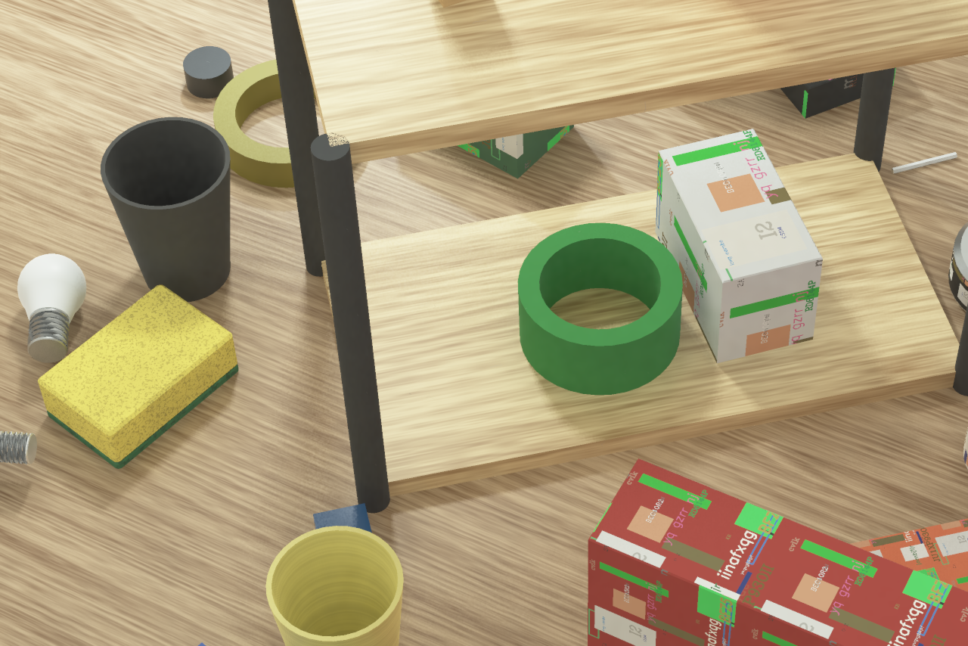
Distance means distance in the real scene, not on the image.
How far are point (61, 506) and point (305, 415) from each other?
0.162 meters

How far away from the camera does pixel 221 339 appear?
1386 mm

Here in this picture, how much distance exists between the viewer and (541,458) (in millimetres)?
1351

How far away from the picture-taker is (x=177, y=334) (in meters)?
1.390

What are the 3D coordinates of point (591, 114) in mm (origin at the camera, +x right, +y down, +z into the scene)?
(56, -108, 1137)

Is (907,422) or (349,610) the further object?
(907,422)

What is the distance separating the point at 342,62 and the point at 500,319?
30.7 centimetres

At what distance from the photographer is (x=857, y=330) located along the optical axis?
140.1 centimetres

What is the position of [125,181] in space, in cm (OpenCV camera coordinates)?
(-23.3, -9.2, 143.0)

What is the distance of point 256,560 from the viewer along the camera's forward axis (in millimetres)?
1320

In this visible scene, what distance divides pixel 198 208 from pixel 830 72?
43.3cm

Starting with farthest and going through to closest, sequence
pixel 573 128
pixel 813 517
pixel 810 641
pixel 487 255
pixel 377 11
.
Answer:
pixel 573 128 → pixel 487 255 → pixel 813 517 → pixel 377 11 → pixel 810 641

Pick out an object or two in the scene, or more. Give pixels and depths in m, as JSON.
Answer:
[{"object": "sponge", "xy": [138, 375], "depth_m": 1.369}]

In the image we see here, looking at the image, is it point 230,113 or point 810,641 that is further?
point 230,113

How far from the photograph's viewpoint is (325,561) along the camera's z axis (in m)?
1.218

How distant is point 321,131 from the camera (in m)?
1.556

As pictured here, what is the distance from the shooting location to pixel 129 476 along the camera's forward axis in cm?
136.4

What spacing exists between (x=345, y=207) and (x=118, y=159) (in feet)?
1.077
